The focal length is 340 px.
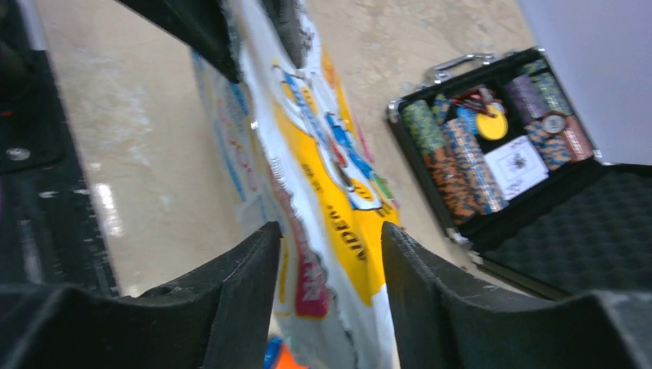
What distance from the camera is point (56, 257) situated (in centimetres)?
33.7

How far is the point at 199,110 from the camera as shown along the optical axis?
40.5cm

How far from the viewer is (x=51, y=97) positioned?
362mm

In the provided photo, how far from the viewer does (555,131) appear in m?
0.498

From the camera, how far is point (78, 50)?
38.3 cm

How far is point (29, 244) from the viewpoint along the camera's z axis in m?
0.332

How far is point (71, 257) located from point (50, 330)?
0.398m

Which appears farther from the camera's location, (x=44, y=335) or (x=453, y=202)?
(x=453, y=202)

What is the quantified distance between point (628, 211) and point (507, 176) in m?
0.141

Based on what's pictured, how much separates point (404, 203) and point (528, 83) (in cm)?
26.5

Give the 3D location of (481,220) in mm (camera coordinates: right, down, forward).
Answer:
(194, 41, 432)

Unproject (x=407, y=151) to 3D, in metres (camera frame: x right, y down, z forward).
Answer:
(0.100, -0.050, 0.446)

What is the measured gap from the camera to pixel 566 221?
431mm

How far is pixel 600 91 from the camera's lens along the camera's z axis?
1.756 feet

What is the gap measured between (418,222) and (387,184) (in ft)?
0.219

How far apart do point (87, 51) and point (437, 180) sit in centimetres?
45.2

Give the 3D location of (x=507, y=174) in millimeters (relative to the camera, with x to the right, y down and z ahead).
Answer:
(248, -21, 472)

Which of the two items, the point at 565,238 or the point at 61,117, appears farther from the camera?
the point at 565,238

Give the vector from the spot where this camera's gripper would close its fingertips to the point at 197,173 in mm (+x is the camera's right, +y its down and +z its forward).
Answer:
(-156, -45, 243)

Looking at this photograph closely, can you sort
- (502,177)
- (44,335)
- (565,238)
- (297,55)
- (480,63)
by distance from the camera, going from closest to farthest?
1. (44,335)
2. (297,55)
3. (565,238)
4. (502,177)
5. (480,63)

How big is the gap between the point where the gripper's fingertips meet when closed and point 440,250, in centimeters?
34.4

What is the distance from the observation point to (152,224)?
1.210 ft

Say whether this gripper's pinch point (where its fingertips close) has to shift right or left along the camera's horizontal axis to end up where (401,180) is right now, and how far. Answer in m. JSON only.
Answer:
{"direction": "right", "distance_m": 0.097}

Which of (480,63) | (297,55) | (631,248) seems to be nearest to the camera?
(297,55)

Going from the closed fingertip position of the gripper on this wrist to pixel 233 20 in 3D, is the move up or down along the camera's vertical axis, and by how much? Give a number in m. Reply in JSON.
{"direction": "up", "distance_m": 0.094}

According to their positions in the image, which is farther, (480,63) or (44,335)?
(480,63)

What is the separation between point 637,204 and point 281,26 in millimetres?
503
